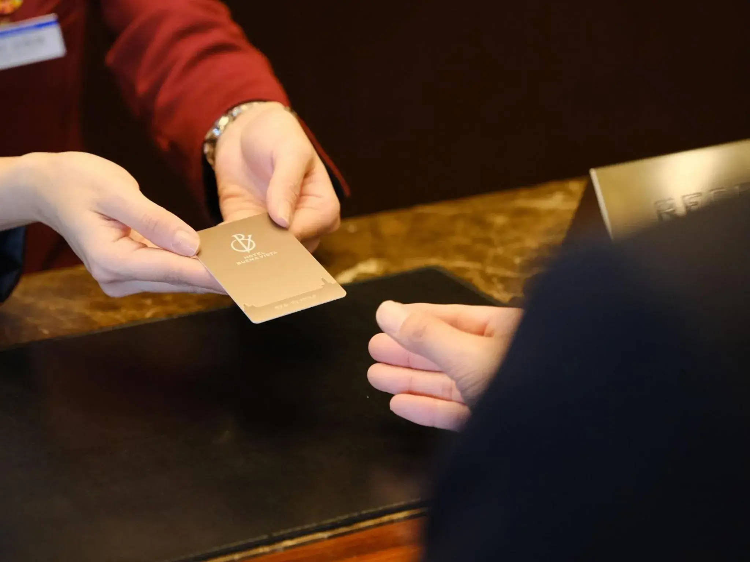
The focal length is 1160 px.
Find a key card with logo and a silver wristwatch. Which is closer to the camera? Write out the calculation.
Key card with logo: at (266, 269), depth ≈ 63.8 cm
Silver wristwatch: at (223, 127), depth ≈ 77.5 cm
Comparison: 63.8 < 77.5
Closer: key card with logo
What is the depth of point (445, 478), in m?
0.36
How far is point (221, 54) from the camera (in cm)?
79.2
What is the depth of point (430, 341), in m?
0.53
